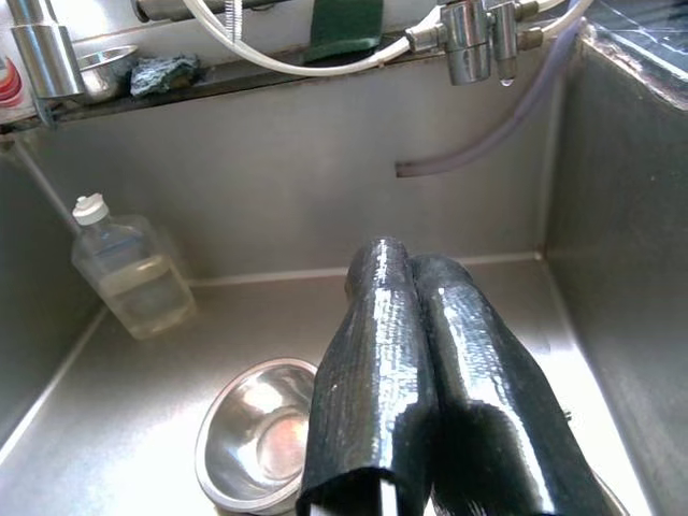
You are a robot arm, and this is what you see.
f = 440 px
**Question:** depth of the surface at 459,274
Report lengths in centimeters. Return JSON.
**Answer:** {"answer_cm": 8.0}

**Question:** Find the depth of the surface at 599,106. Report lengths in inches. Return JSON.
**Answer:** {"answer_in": 11.2}

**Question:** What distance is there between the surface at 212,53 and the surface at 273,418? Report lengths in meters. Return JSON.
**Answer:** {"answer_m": 0.344}

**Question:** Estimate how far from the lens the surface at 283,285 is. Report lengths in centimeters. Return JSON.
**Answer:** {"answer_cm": 51.6}

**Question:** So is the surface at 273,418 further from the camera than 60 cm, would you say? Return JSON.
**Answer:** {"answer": false}

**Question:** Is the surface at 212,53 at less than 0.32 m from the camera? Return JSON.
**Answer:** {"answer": false}

